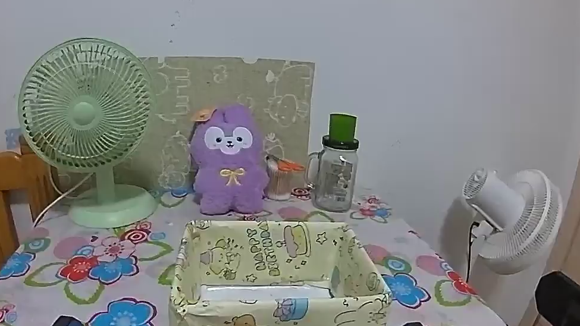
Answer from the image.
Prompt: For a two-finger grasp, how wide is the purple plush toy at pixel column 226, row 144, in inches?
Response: 5.1 in

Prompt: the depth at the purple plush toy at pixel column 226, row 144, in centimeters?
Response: 67.3 cm

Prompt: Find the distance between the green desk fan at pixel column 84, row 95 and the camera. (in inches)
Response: 19.0 in

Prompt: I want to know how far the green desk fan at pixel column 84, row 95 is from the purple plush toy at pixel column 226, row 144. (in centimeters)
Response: 28.2 cm

